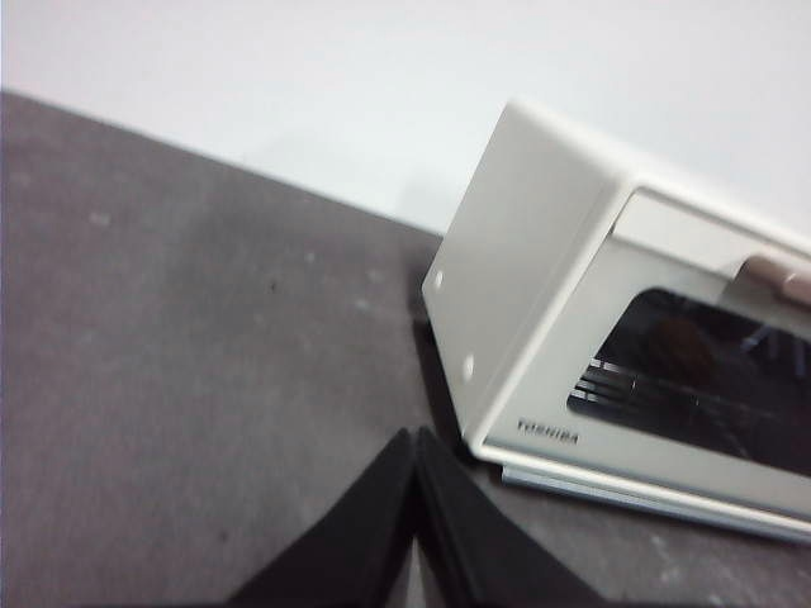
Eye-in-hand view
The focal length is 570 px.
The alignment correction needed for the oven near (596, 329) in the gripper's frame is 94 mm right and 48 mm down.
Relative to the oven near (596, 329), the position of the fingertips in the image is lower.
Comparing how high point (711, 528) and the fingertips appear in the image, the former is lower.
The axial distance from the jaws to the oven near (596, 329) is 174 mm.
